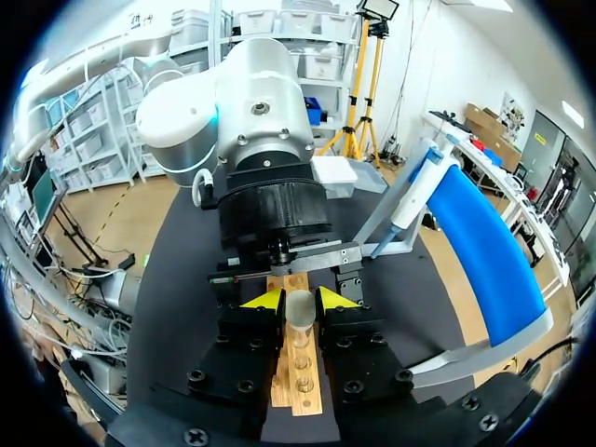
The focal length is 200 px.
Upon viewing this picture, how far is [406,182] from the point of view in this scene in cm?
26.9

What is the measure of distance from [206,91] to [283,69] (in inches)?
3.48

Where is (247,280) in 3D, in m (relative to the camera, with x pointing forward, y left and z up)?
(0.358, 0.106, -0.123)

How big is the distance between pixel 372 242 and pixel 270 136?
1.220 ft

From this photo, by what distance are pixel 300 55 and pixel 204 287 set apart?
1638mm

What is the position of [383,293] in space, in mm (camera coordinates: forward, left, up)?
(346, -161, -152)

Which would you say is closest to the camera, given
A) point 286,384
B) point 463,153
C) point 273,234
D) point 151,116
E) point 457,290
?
point 273,234

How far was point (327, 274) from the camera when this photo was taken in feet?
1.242

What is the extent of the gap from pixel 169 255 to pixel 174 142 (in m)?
0.319

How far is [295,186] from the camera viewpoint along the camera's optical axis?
9.5cm

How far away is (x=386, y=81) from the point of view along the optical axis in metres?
1.750

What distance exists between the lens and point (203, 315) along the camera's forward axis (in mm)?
297

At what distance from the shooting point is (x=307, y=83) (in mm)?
1346

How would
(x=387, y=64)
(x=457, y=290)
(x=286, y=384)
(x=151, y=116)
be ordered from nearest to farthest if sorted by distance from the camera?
(x=151, y=116) → (x=286, y=384) → (x=457, y=290) → (x=387, y=64)

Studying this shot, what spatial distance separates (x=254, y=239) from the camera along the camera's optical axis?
0.095 metres

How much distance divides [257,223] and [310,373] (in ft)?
0.684

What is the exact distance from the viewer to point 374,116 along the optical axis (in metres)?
2.092

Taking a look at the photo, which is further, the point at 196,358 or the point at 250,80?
the point at 196,358

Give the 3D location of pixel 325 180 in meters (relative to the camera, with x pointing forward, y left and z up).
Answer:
(0.498, -0.060, 0.095)

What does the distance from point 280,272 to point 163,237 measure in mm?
430

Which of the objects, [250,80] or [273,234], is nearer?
[273,234]

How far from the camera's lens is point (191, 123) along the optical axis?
0.554 ft

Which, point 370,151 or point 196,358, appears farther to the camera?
point 370,151
